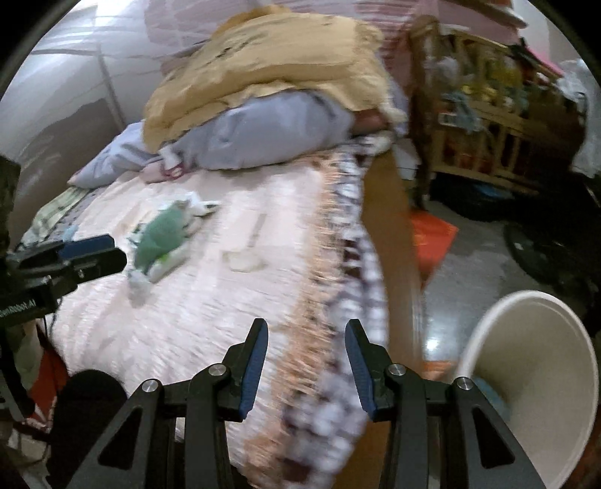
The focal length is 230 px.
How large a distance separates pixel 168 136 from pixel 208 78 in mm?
230

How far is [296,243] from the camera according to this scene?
26.7 centimetres

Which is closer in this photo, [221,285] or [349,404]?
[349,404]

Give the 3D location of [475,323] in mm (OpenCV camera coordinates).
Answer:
(569, 188, 589)

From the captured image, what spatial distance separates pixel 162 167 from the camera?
0.539 metres

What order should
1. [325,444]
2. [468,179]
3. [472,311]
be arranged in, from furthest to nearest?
[468,179]
[472,311]
[325,444]

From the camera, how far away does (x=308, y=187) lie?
1.076 ft

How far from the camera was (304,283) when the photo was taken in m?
0.225

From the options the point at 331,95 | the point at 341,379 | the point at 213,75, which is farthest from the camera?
the point at 213,75

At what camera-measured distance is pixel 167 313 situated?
9.42 inches

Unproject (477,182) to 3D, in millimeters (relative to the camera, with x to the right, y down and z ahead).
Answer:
(772, -366, 752)

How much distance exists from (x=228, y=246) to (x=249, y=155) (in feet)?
0.614

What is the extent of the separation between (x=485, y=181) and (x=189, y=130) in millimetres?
1099

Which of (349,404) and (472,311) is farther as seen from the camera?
(472,311)

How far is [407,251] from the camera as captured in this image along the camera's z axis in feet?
0.801

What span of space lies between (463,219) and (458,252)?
228 mm

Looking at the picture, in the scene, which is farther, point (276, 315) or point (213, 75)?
point (213, 75)

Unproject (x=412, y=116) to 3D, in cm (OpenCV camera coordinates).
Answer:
(62.6, -85.0, 100.1)

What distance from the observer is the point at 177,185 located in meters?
0.516

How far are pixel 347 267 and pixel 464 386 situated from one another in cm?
17.0

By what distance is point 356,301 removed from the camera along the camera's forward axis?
0.193 metres

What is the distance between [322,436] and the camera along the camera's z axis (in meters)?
0.132

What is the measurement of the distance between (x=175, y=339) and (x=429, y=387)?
224 mm
